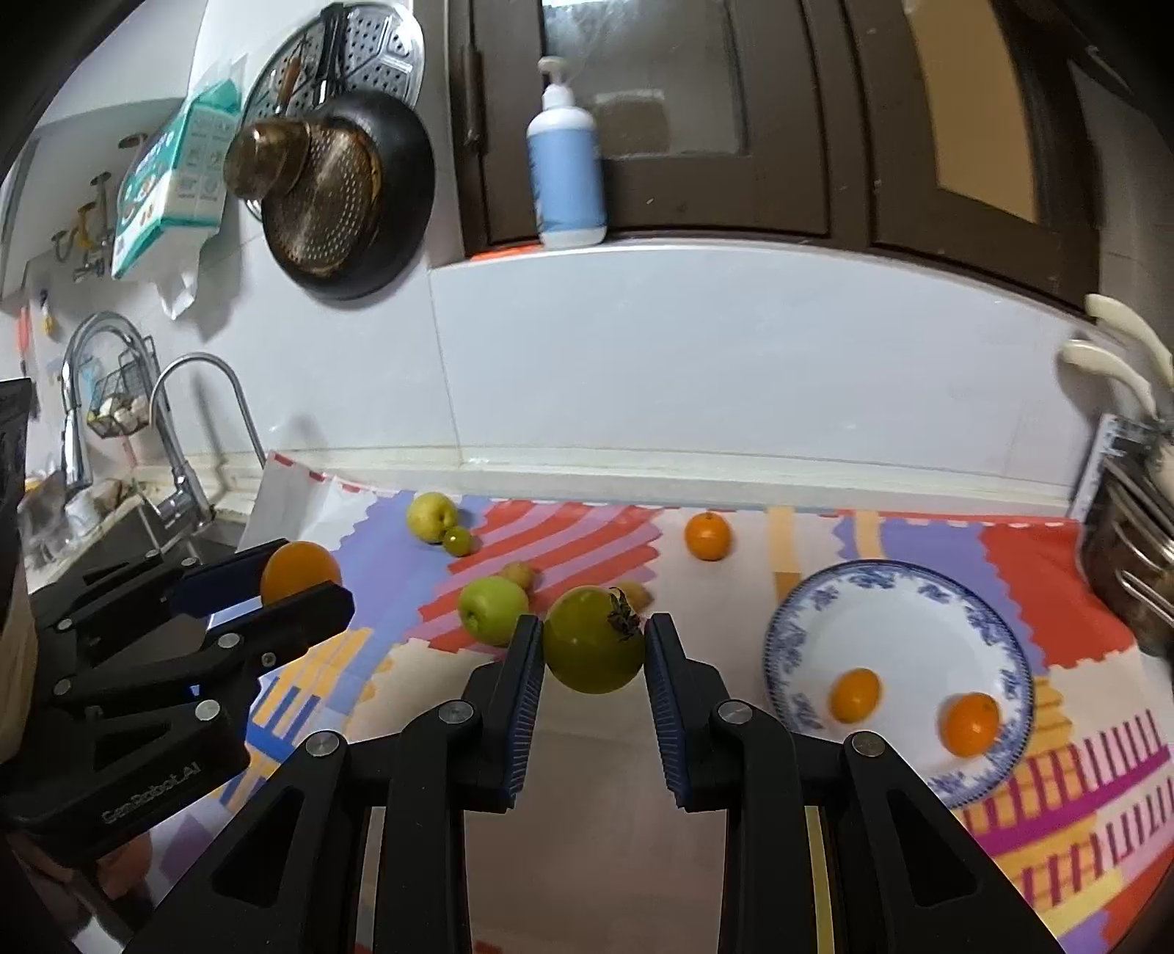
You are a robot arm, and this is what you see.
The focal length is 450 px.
Loading items starting from the right side of the image, is the lone orange at (709, 536) loaded before or after the yellow-green apple at (431, 516)?
Answer:
Before
If you trim the photo inward from its right edge, which gets cut off first, the yellow-green apple at (431, 516) or the lone orange at (709, 536)?
Answer:
The lone orange
Relative to the green tomato-like fruit at (591, 641), does the green apple at (492, 610) belong to the foreground or the background of the shot?
Answer:
The background
